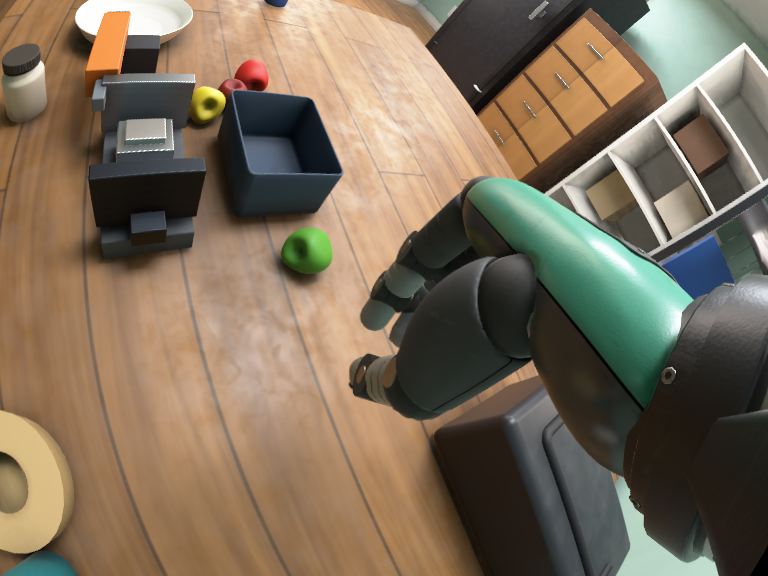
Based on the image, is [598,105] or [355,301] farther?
[598,105]

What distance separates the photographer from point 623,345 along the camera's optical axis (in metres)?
0.061

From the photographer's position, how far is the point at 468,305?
0.098 m

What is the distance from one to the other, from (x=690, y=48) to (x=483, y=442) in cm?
368.5

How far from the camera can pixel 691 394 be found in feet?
0.141

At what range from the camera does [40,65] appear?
0.264 m

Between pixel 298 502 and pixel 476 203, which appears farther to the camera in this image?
pixel 298 502

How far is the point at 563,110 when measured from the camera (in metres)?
2.048

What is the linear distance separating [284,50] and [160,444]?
777 mm

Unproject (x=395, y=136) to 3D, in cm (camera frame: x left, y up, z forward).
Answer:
(-2.4, 32.0, 71.9)

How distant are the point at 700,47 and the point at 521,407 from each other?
3.641 meters

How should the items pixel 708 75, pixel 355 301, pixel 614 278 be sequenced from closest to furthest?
pixel 614 278 → pixel 355 301 → pixel 708 75

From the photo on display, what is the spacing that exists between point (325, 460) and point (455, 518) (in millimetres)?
208

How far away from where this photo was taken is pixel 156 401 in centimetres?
30.1

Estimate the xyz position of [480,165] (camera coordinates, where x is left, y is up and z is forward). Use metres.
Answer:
(-0.248, 0.315, 0.874)

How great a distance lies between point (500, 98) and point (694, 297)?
2.074 metres

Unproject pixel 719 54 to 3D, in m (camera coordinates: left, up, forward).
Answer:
(-2.826, 1.967, 1.633)

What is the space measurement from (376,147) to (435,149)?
183 mm

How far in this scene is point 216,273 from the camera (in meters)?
0.396

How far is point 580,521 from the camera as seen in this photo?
1.137 feet

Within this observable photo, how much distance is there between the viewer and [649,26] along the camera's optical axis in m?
2.045

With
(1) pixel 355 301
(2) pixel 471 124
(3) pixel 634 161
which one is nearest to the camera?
(1) pixel 355 301
